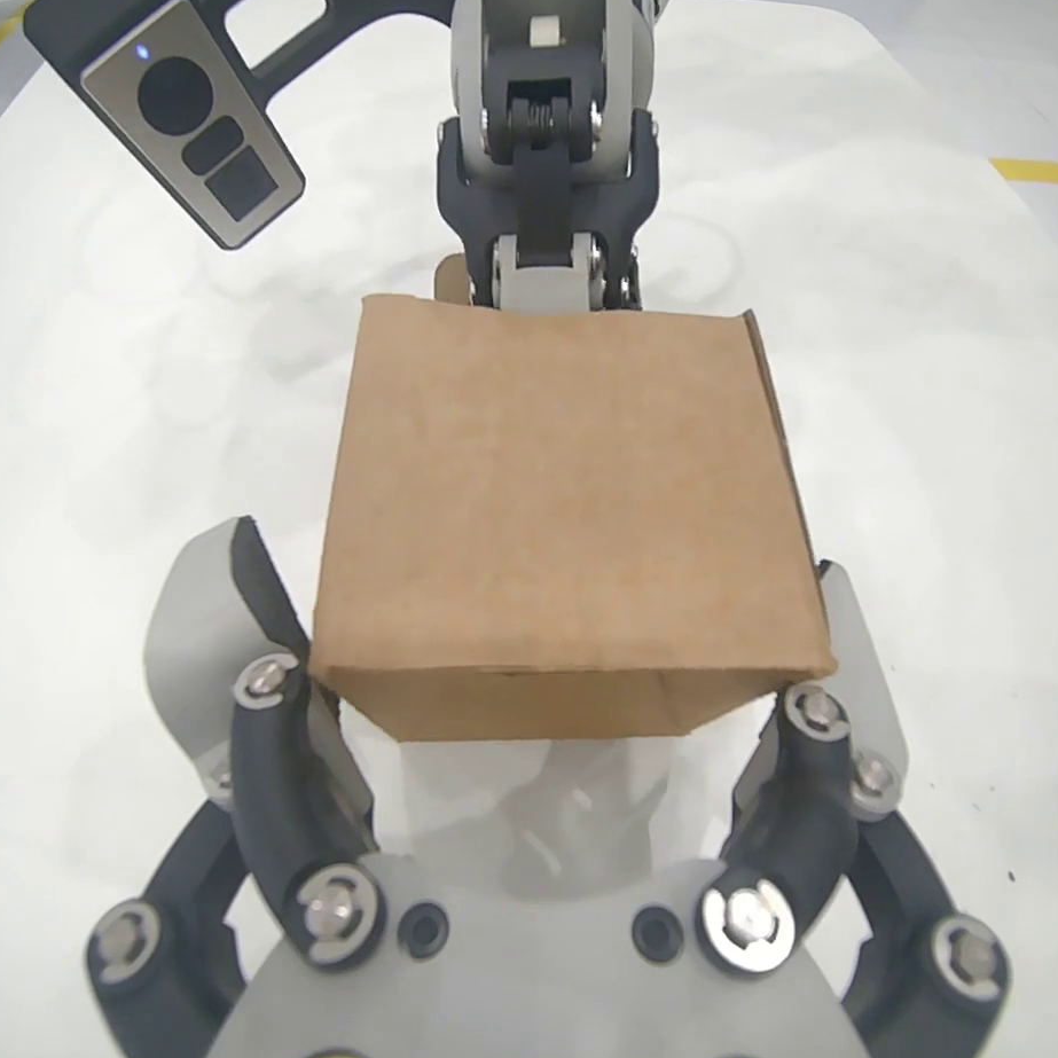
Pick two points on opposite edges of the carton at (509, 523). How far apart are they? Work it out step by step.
Real size ≈ 8.0 cm
Endpoints: (329, 514), (809, 539)
Size in the image = √((809 - 329)² + (539 - 514)²) = 481 px
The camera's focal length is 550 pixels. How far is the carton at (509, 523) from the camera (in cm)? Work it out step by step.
Depth = focal length · real size / size in the image = 550 · 8.0 / 481 = 9.1 cm
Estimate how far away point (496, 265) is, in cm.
11.3
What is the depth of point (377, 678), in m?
0.080
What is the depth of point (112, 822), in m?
0.136
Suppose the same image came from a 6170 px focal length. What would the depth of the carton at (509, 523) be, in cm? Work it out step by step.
Depth = focal length · real size / size in the image = 6170 · 8.0 / 481 = 102.6 cm
